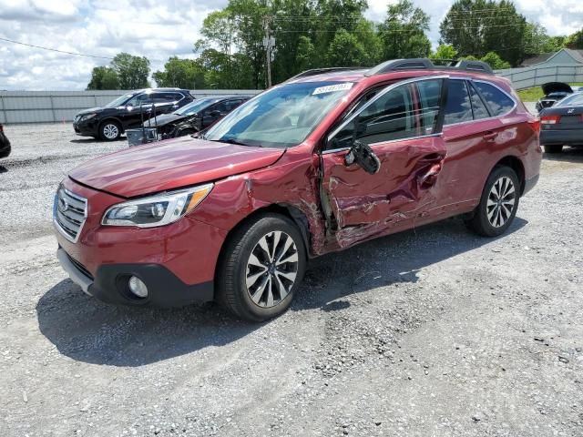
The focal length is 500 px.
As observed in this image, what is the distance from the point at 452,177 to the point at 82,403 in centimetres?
366

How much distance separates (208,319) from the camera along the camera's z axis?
3725 mm

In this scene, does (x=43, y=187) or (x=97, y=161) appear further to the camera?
(x=43, y=187)

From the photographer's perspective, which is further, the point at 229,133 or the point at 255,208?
the point at 229,133

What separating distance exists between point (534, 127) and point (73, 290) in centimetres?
507

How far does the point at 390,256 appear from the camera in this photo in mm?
4980

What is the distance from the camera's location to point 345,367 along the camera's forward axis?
10.2ft

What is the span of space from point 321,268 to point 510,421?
232 cm

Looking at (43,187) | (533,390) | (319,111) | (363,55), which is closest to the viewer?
(533,390)

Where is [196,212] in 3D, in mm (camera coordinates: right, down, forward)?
(-606, -38, 3180)

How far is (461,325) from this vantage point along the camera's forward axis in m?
3.62

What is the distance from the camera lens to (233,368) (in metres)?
3.12

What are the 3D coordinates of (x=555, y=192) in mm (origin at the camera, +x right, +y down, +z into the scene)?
(4066, -400, 7699)

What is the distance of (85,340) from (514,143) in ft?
15.1

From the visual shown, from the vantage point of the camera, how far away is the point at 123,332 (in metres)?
3.54

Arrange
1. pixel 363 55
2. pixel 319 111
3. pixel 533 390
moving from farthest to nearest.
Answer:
1. pixel 363 55
2. pixel 319 111
3. pixel 533 390

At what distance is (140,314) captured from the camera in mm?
3803

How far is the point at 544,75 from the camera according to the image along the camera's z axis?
43.8 meters

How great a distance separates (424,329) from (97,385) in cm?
220

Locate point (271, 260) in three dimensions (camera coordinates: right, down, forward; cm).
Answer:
(-14, 30, 359)

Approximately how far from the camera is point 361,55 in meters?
60.8

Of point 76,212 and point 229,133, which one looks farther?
point 229,133

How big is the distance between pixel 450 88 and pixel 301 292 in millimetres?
2504
